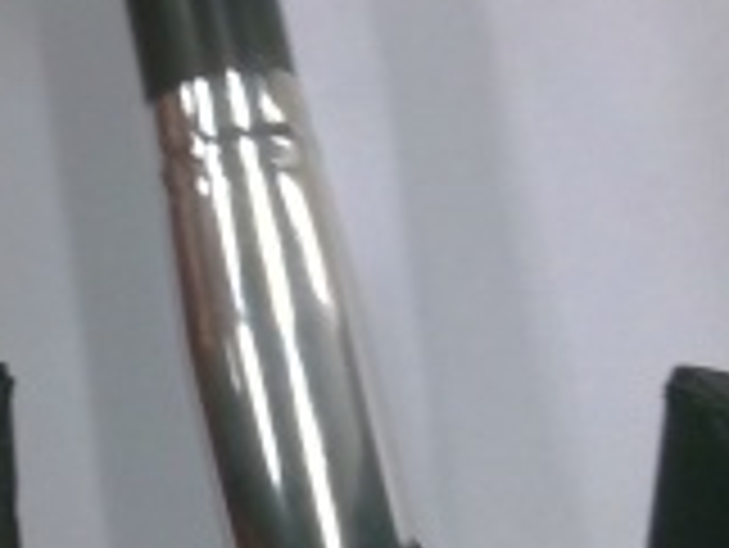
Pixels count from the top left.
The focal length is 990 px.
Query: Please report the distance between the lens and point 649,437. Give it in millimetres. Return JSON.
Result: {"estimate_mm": 174}
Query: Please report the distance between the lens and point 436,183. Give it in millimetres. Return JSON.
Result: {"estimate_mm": 176}
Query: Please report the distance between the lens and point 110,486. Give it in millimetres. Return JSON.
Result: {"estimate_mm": 160}
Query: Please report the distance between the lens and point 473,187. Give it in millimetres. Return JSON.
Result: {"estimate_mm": 177}
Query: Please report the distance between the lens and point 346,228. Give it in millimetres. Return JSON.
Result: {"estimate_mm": 173}
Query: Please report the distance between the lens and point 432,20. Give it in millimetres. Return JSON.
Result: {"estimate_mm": 181}
